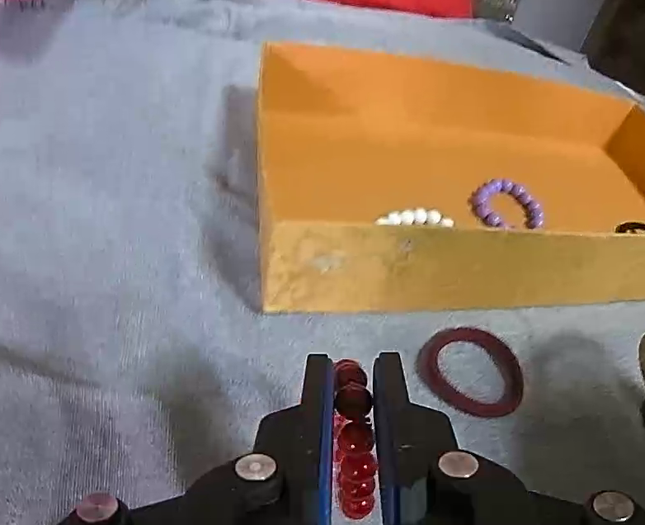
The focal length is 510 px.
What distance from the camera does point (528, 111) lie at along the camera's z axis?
40.8 cm

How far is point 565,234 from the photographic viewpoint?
239mm

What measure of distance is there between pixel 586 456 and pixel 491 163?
24.5 cm

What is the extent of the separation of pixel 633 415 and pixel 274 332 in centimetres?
20.7

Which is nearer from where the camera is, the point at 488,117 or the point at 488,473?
the point at 488,473

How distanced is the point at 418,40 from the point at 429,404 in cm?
48.5

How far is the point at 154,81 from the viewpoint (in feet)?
1.309

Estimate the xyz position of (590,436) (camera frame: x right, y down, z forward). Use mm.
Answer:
(139, 93, 228)

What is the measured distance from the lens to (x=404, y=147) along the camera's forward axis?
381 mm

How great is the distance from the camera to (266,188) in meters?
0.228

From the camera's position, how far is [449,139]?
1.322 feet

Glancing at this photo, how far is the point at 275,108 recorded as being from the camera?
38.5cm

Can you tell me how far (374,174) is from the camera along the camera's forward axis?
351mm

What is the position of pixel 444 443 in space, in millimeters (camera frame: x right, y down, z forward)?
(21, 32, 82)

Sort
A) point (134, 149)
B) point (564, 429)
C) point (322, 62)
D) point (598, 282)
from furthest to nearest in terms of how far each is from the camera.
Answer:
point (322, 62) > point (134, 149) > point (598, 282) > point (564, 429)

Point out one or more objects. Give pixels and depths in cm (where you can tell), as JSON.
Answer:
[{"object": "maroon ring bangle", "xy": [470, 372]}, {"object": "purple bead bracelet", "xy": [508, 204]}, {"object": "orange box", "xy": [477, 269], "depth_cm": 24.9}, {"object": "white bead bracelet", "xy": [414, 218]}, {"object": "red bead bracelet", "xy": [352, 448]}]

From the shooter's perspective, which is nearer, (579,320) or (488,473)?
(488,473)

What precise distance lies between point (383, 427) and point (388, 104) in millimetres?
345
